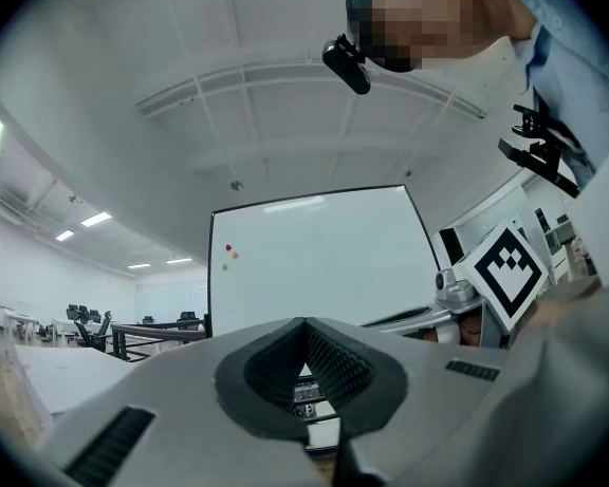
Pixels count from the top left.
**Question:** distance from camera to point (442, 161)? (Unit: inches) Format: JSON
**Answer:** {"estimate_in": 114.9}

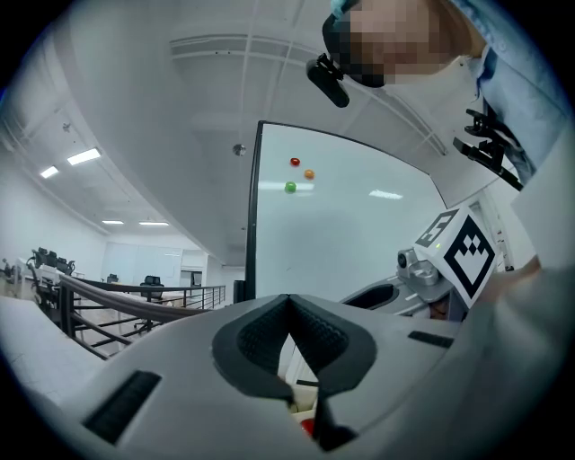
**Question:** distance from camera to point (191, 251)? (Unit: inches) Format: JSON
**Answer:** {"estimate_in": 168.3}

